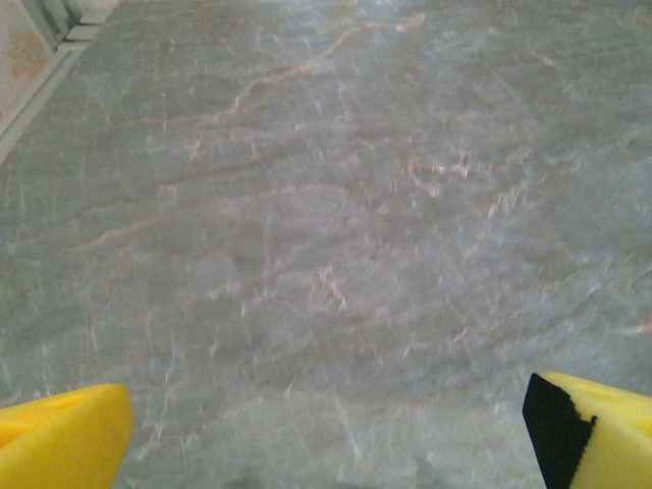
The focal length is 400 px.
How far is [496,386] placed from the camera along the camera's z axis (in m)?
0.17

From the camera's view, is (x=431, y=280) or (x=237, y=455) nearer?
(x=237, y=455)

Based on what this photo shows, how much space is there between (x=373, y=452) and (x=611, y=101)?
0.27 metres

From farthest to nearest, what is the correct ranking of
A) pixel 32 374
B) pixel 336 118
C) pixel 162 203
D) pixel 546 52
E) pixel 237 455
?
1. pixel 546 52
2. pixel 336 118
3. pixel 162 203
4. pixel 32 374
5. pixel 237 455

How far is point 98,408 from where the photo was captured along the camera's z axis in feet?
0.27

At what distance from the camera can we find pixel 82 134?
27.5cm

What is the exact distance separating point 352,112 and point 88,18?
0.32 meters

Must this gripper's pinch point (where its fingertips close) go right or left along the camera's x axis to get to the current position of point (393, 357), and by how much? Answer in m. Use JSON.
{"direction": "right", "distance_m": 0.031}

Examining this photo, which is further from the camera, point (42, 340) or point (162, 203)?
point (162, 203)

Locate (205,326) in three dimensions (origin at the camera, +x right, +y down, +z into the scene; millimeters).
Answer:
(-55, 39, 191)

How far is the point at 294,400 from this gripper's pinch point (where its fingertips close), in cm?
8.3

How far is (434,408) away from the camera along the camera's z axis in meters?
0.17

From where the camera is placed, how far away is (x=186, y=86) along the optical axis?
0.30 m

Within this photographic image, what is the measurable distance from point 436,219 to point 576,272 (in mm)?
72

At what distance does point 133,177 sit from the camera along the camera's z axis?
0.818 feet

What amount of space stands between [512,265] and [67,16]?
0.47m

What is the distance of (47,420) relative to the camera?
0.239 ft

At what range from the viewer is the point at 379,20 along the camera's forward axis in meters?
0.34

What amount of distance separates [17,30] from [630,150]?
20.23 inches

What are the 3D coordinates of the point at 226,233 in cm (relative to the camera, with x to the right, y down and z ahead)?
(-5.2, -0.6, 22.1)

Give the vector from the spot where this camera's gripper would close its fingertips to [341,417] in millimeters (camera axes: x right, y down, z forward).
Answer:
(7, 36, 71)

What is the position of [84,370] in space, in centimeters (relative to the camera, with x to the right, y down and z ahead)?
(-10.8, 5.7, 18.2)

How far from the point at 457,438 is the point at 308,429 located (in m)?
0.06

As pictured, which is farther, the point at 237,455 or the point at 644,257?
the point at 644,257

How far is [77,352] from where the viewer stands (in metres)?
0.19

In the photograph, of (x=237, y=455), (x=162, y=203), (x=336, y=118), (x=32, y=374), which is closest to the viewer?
(x=237, y=455)

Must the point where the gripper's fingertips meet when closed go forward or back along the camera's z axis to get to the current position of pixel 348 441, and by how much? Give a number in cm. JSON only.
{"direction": "forward", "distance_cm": 6.6}
